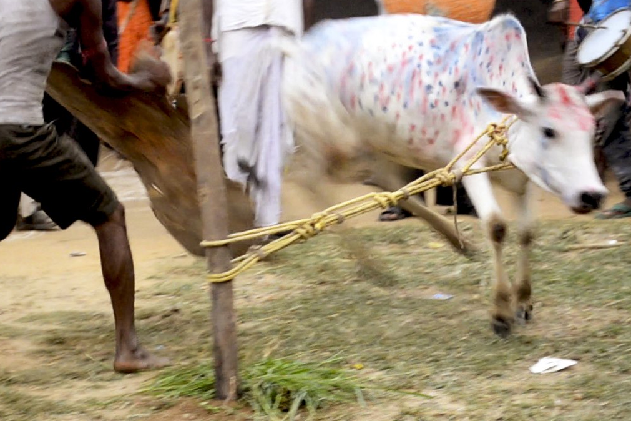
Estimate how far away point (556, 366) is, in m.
4.230
